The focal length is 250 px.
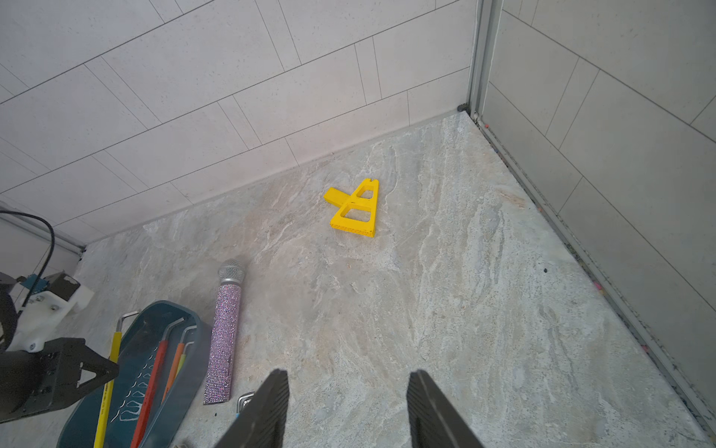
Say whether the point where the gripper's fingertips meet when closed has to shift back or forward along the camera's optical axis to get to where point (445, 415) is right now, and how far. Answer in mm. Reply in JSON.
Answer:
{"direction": "back", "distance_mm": 27}

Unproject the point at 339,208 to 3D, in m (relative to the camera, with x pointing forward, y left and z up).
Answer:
(0.526, 0.019, 0.051)

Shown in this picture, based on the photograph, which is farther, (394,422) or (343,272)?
(343,272)

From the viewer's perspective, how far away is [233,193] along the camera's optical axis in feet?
2.23

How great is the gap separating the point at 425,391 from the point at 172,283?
65.2 cm

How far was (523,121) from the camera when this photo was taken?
470 mm

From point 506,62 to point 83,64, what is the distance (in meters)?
0.79

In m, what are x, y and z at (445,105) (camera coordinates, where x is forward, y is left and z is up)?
(0.603, -0.234, 0.292)

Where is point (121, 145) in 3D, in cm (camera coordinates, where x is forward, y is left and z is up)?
(57.8, 52.6, 19.5)

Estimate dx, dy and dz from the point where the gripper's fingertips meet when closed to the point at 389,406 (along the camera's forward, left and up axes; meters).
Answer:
(0.246, -0.055, -0.166)

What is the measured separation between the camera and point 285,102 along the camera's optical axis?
1.811 feet

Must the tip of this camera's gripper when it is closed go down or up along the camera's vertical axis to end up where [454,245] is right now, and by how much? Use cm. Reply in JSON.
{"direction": "up", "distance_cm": 3.4}

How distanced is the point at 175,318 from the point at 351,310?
1.169 ft

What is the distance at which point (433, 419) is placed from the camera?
0.228 ft

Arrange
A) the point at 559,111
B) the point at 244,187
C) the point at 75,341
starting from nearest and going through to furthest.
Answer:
1. the point at 75,341
2. the point at 559,111
3. the point at 244,187

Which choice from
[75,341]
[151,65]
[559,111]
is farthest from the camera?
[151,65]

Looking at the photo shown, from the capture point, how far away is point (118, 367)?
340 mm

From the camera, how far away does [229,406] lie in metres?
0.40

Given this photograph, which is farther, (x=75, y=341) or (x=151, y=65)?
(x=151, y=65)

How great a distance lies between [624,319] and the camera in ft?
1.16

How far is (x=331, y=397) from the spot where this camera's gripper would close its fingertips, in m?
0.32

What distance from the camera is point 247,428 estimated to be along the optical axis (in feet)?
0.21

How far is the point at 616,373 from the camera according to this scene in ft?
0.97

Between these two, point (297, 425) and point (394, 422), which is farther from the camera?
point (297, 425)

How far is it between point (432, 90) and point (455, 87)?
55 mm

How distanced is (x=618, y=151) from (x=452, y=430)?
0.43 metres

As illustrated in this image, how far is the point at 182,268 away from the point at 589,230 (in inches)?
31.19
